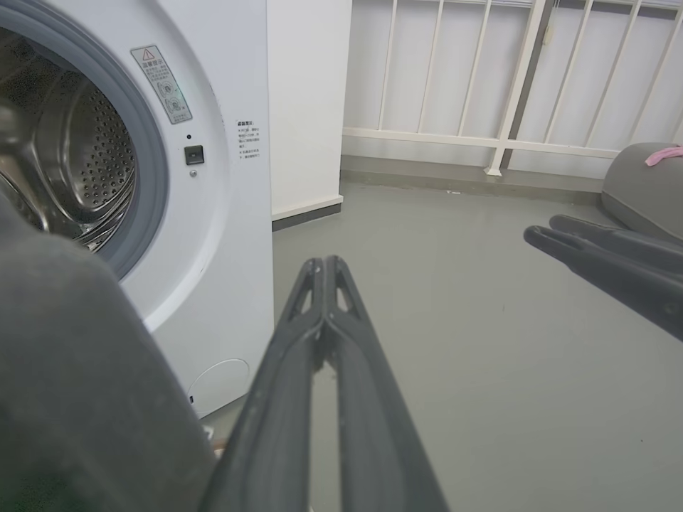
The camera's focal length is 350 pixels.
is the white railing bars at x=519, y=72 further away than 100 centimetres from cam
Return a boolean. True
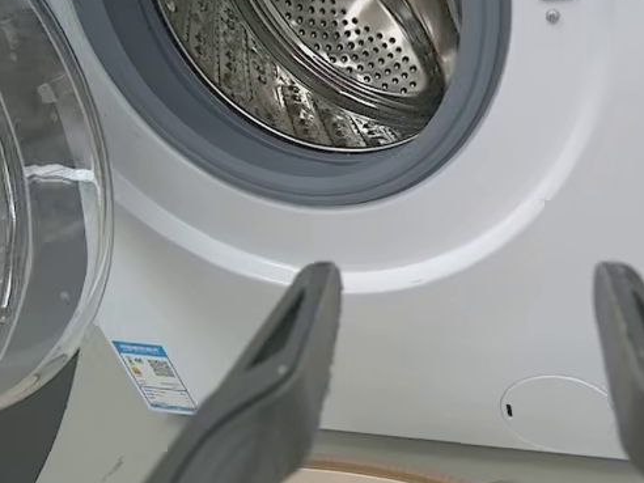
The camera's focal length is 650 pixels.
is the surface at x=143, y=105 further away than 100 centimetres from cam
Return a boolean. False
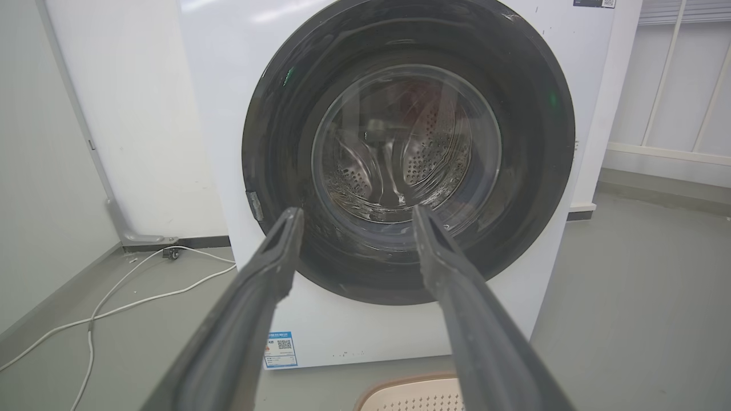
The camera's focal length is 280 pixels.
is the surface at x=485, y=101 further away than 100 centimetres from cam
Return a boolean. False
